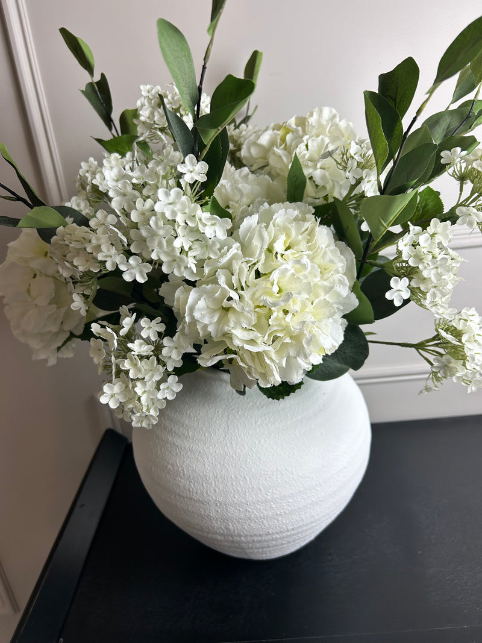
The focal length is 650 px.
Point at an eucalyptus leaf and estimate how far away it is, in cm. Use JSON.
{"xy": [179, 62], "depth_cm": 50.4}
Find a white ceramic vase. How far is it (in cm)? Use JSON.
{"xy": [254, 461], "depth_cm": 63.6}
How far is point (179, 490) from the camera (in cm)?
65.3
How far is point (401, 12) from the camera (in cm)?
79.5
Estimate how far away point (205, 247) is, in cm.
51.8
